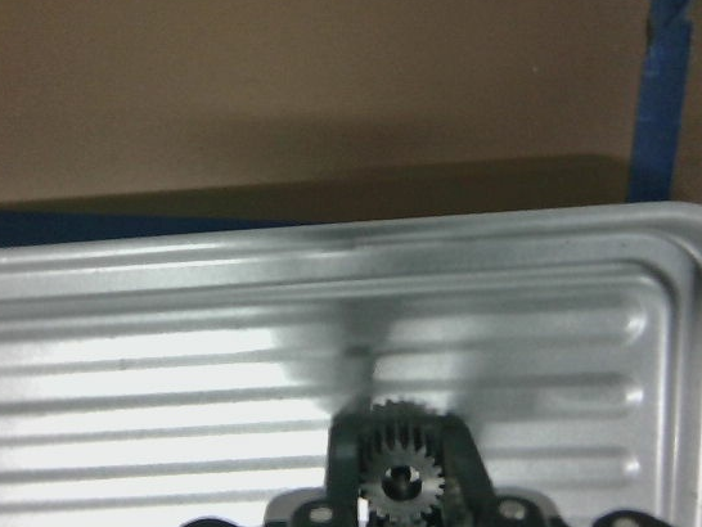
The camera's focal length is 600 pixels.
(1) What's the depth to the spot at (466, 325) (m)? Digits only.
Solution: 0.143
(2) Is the spot at (404, 239) farther from the camera than the spot at (175, 512), or is it the other way around?
Solution: spot at (175, 512)
(3) how far apart the spot at (372, 23) and the spot at (307, 396)
In m, please. Digits only.
Solution: 0.090
(4) Give me the range from the camera to the spot at (215, 269). In m, please. Digits only.
Solution: 0.141
(5) the depth at the spot at (372, 23) (m)? Digits only.
Solution: 0.134
(6) What depth would a depth sensor at the camera report for the spot at (223, 9) (m)? Digits only.
Solution: 0.136
(7) What's the range from the camera to the spot at (307, 396) (m)? Digits only.
Solution: 0.150
(8) How far apart are the spot at (223, 9) and the spot at (404, 239) in real space, point to point (m)? Digits only.
Solution: 0.067
